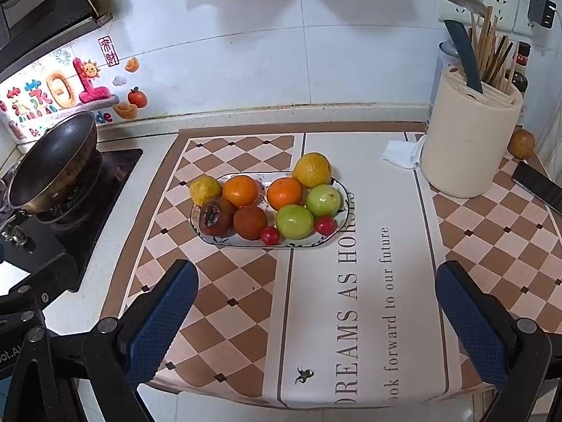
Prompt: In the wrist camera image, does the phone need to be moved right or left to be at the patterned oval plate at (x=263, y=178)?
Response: left

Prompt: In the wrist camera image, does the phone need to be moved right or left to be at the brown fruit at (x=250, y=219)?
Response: left

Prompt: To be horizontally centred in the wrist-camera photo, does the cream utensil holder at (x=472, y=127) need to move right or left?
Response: left

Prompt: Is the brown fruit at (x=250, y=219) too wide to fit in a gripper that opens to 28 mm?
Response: yes

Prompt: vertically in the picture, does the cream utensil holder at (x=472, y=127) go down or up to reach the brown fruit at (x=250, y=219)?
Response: down

